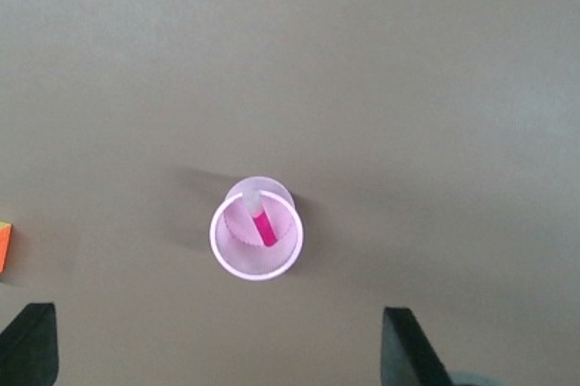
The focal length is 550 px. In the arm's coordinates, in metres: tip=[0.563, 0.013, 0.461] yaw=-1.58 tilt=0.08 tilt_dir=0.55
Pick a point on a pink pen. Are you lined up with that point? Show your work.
Pink pen: pixel (252, 201)
Spot straight below the gripper: (262, 188)
Gap right in the image ~ -0.010 m
Gap up in the image ~ -0.014 m
Image right, in the arm's axes = (cos(yaw), sin(yaw)) = (cos(-1.58), sin(-1.58)) = (-0.009, -1.000)
Image up, in the arm's axes = (-sin(yaw), cos(yaw)) = (1.000, -0.009)
Move = gap right * image right + gap up * image up = -0.010 * (-0.009, -1.000) + (-0.014) * (1.000, -0.009) = (-0.014, 0.010) m
New position = tip + move = (0.563, 0.013) + (-0.014, 0.010) = (0.549, 0.023) m
Distance to move = sqrt((-0.014)**2 + 0.010**2) = 0.017 m
Lined up (within 0.02 m)? 0.017 < 0.02, so yes
